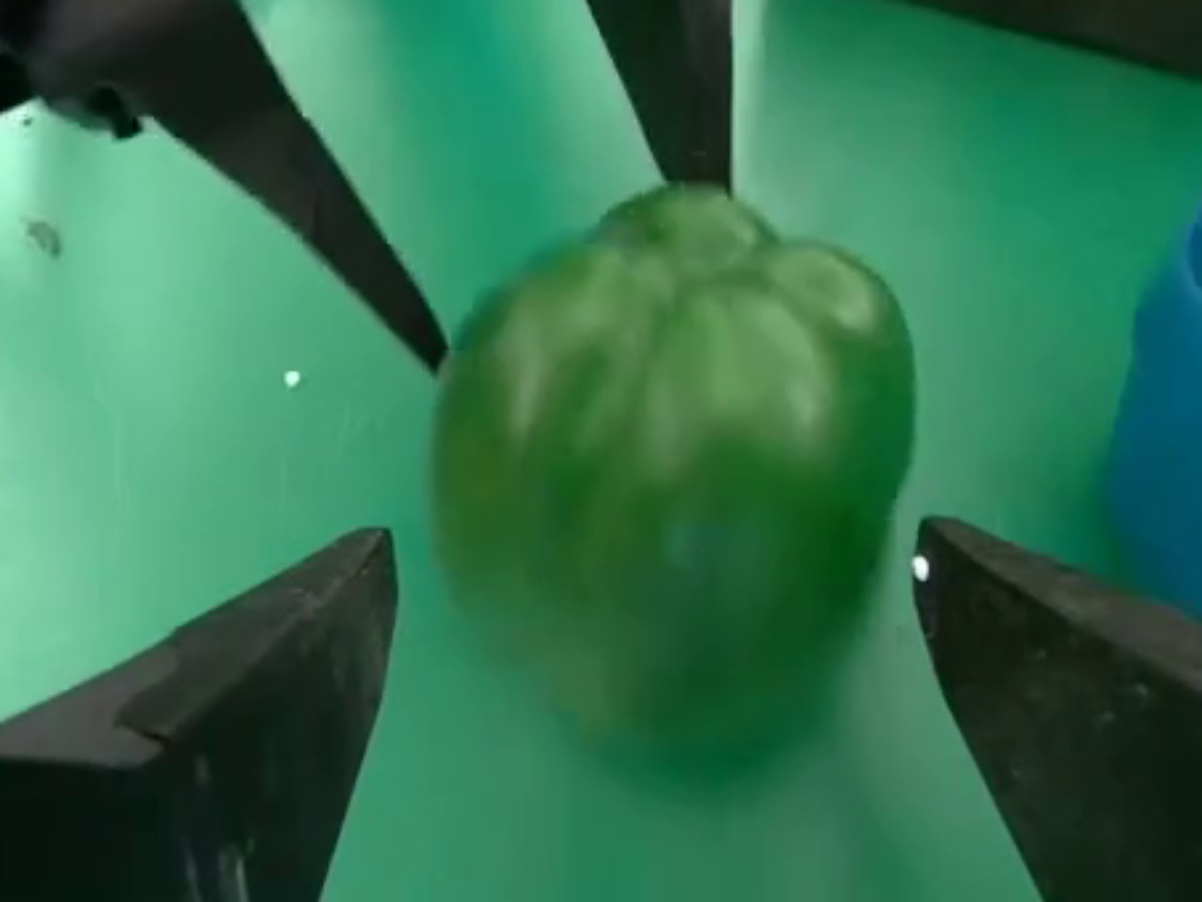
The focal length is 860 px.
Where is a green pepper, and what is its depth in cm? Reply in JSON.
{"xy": [672, 425], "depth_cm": 11.7}
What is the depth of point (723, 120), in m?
0.171
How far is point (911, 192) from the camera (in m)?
0.221
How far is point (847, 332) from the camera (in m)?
0.124
